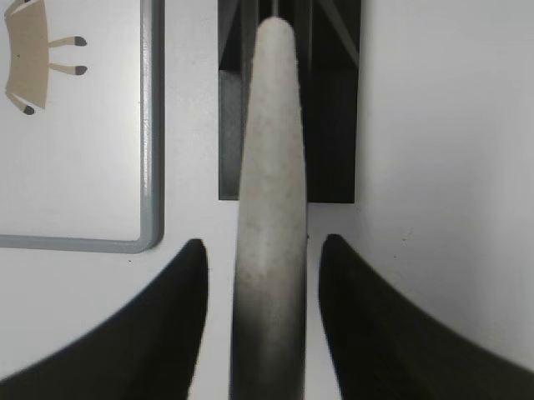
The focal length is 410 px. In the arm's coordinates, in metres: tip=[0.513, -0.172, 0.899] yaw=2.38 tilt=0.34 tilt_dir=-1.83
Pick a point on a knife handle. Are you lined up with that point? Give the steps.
Knife handle: at (271, 209)
Going straight down, the gripper lands at: (264, 270)
Gap right in the image ≈ 0.005 m
Gap up in the image ≈ 0.023 m
Image right, in the arm's axes = (cos(yaw), sin(yaw)) = (cos(2.38), sin(2.38)) = (-0.724, 0.690)
Image up, in the arm's axes = (-sin(yaw), cos(yaw)) = (-0.690, -0.724)
Move = gap right · image right + gap up · image up = 0.005 · (-0.724, 0.690) + 0.023 · (-0.690, -0.724) = (-0.019, -0.013) m
Goal = tip + move = (0.513, -0.172) + (-0.019, -0.013) = (0.494, -0.185) m
Length of the move = √((-0.019)² + (-0.013)²) = 0.023 m
Lined up (within 0.02 m)? 0.023 ≥ 0.02, so no
